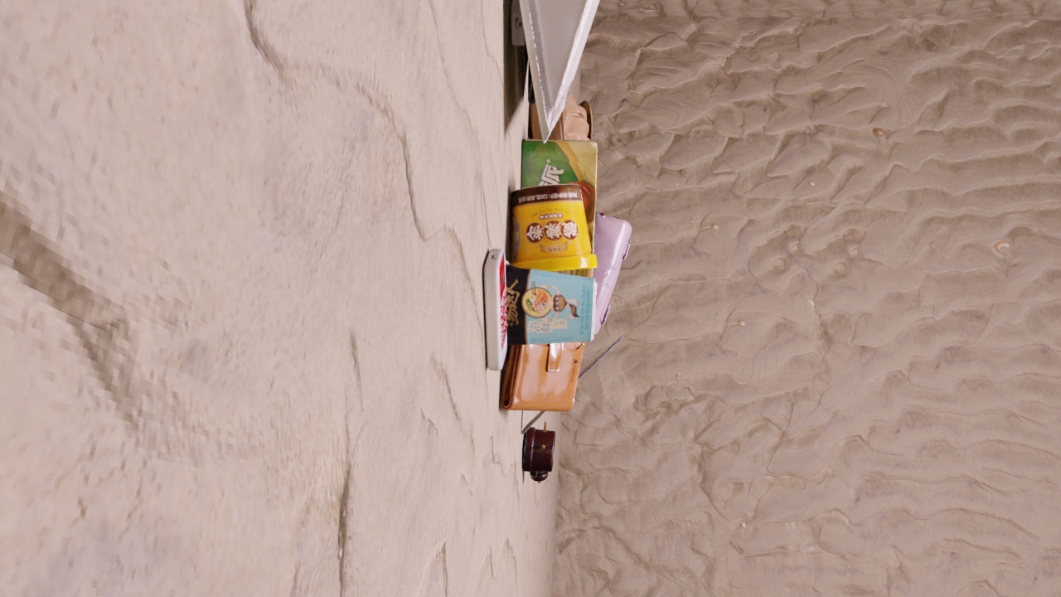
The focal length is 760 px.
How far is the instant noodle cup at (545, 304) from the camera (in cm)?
94.5
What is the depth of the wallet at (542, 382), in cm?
104.1
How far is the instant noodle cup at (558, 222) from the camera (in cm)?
102.8
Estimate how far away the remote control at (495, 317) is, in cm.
84.8
